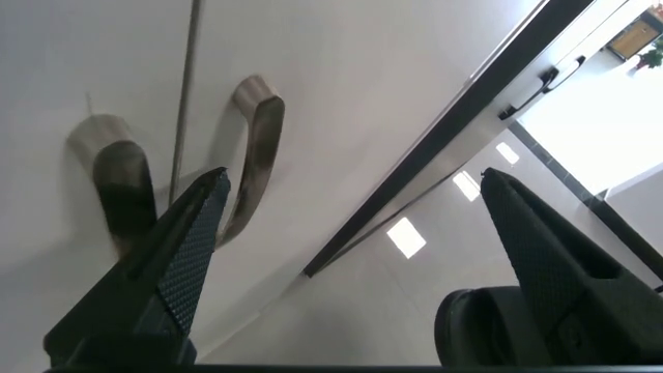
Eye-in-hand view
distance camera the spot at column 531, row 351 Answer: 26.8 cm
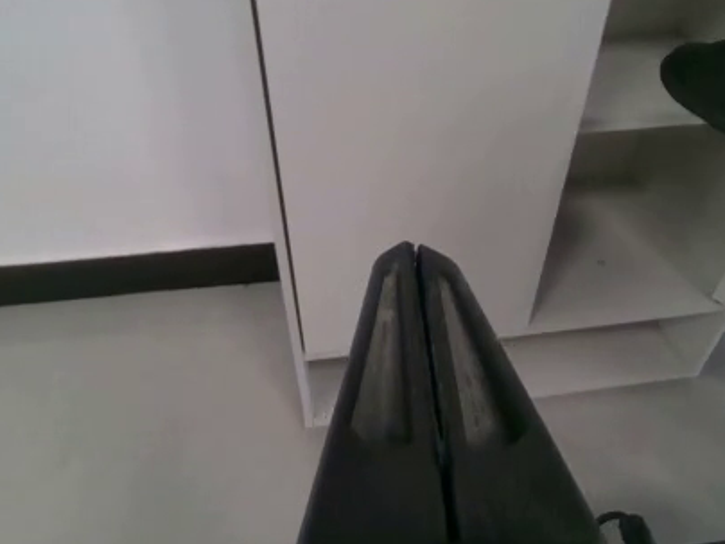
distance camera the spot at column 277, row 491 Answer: 48.5 cm
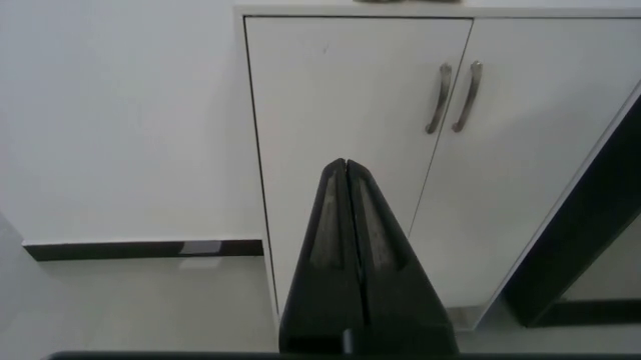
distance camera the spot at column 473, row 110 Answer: 30.0 cm
